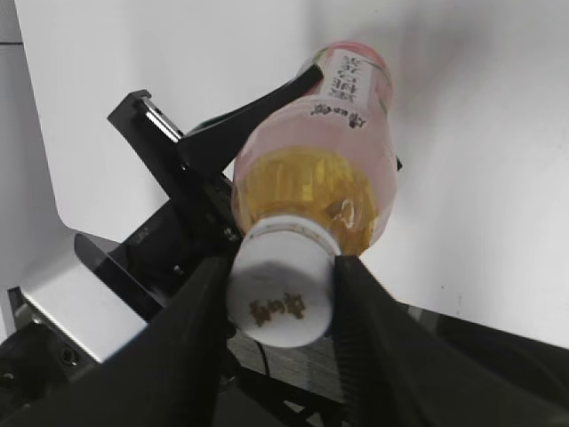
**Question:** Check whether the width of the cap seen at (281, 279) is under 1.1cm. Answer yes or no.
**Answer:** no

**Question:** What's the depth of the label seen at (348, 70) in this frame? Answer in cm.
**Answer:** approximately 22.8cm

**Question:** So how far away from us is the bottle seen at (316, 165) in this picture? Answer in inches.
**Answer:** approximately 5.5in

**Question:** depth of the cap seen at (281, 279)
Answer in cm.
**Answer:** approximately 11.0cm

